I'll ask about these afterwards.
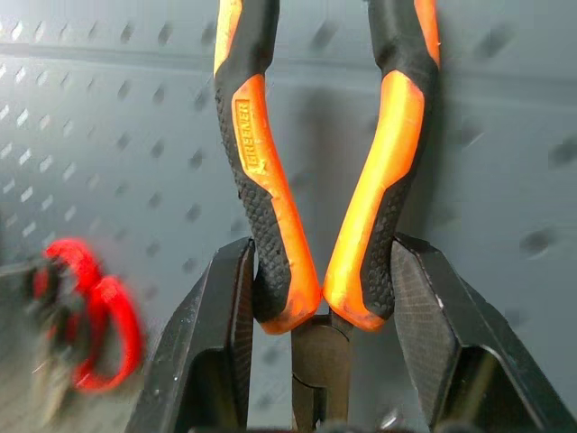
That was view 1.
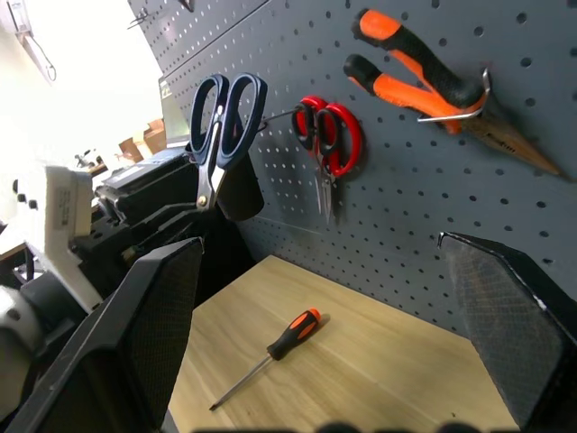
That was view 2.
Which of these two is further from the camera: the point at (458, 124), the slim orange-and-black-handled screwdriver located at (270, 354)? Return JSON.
{"value": "slim orange-and-black-handled screwdriver located at (270, 354)"}
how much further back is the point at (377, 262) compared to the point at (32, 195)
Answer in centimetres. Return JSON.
{"value_cm": 24.7}
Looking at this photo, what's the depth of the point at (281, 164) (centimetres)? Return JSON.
{"value_cm": 48.9}
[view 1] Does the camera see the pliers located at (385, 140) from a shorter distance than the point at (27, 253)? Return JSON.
{"value": true}
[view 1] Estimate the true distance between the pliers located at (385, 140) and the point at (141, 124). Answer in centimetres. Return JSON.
{"value_cm": 11.5}
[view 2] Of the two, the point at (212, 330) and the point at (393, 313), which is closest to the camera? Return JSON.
{"value": "point at (393, 313)"}
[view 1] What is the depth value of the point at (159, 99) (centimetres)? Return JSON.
{"value_cm": 14.6}
